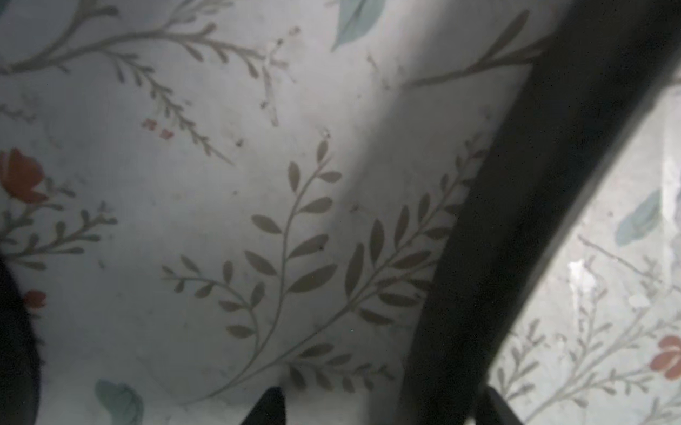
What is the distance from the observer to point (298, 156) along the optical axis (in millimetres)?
78

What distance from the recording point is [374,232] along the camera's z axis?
3.22 inches

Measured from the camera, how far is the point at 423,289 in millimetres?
85

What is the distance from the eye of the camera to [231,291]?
0.302 feet

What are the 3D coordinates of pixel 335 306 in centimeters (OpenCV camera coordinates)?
(-0.1, 2.1, 9.0)

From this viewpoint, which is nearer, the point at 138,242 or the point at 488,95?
the point at 488,95

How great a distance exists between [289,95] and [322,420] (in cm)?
8.1

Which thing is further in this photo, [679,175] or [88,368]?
[88,368]

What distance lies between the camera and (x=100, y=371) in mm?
106

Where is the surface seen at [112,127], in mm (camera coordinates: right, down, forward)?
(-47, -17, 81)

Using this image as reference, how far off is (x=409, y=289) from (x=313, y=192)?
0.031m

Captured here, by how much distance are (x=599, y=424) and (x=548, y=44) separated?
0.304 ft

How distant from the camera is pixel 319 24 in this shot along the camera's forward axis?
6.8 centimetres

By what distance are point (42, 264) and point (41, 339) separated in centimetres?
2.2

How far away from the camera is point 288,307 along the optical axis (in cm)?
9.2

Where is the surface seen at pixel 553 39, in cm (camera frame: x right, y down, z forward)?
(4.0, -3.0, 6.3)

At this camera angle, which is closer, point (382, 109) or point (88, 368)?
point (382, 109)

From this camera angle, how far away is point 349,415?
0.101 metres

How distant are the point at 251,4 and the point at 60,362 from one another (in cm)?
10.1

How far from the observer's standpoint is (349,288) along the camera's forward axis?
0.287 feet
